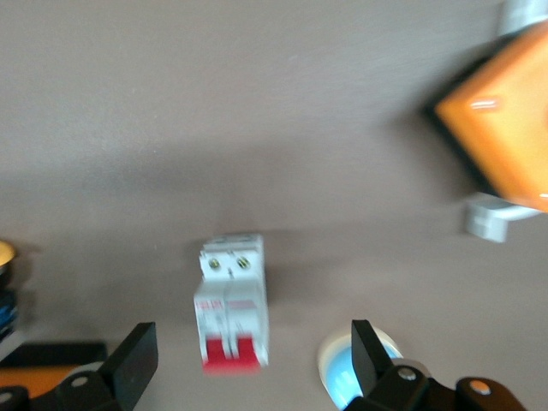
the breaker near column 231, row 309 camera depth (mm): 186
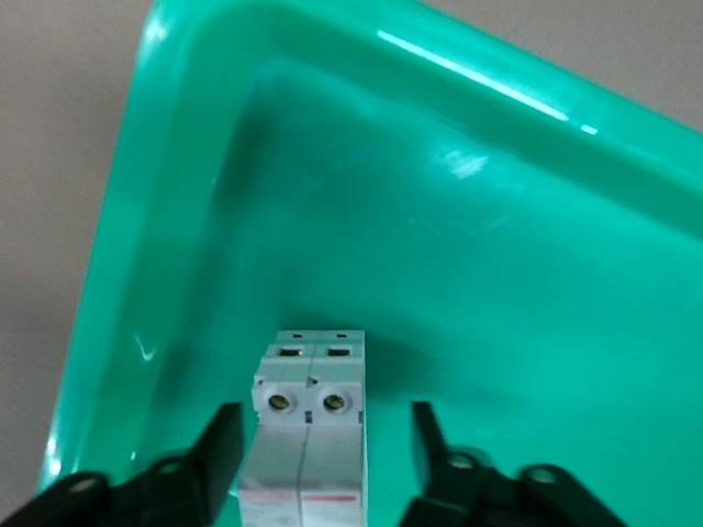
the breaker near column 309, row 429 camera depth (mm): 134
